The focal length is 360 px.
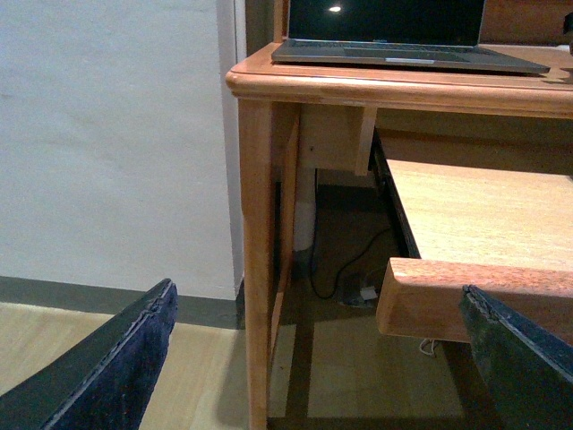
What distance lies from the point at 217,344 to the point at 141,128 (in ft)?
1.81

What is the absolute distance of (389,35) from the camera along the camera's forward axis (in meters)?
0.55

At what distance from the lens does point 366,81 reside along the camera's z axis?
33.1 centimetres

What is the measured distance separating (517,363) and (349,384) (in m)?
0.84

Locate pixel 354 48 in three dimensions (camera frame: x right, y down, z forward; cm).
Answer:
(8.5, -21.5, 44.7)

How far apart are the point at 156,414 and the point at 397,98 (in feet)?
2.59

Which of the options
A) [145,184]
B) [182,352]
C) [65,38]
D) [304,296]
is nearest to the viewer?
[65,38]

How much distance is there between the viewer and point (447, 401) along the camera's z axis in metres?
0.81

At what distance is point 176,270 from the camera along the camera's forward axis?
2.878 feet

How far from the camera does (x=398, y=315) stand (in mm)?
201

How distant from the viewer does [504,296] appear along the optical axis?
0.19m

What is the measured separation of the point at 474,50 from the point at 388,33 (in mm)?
131

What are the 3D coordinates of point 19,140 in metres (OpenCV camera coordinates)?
(-0.550, -0.165, 0.729)

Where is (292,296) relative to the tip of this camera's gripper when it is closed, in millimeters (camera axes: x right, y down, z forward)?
(9, 204, 959)

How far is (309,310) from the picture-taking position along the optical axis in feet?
3.34

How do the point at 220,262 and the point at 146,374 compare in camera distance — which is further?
the point at 220,262

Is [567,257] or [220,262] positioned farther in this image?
[220,262]

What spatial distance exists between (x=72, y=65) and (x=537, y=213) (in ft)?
2.44

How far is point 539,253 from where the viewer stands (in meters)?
0.24

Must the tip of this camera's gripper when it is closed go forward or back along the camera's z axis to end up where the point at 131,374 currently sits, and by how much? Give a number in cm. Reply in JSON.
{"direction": "back", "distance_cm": 2.5}

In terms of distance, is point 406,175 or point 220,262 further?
point 220,262

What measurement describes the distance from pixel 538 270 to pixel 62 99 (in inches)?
30.98

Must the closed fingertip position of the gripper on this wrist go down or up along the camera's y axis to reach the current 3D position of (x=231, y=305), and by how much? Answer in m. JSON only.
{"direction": "down", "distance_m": 0.197}

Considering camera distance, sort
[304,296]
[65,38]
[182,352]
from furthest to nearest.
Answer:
[304,296]
[182,352]
[65,38]

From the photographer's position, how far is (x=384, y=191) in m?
0.33

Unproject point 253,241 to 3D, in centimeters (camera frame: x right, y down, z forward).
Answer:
(-4.2, 2.7, 46.1)

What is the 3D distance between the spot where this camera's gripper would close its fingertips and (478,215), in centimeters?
23.2
